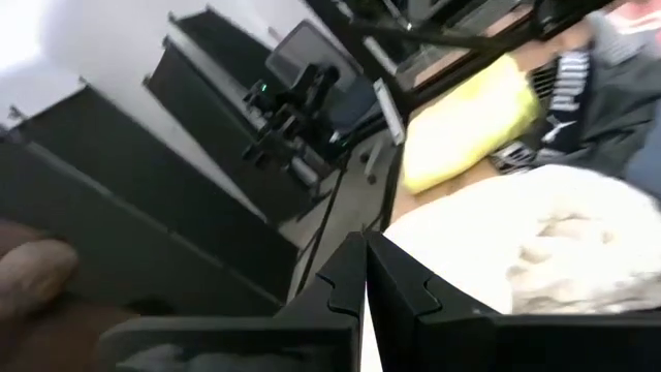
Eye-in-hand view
The yellow cloth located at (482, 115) is located 43 centimeters from the end effector's fingertips.
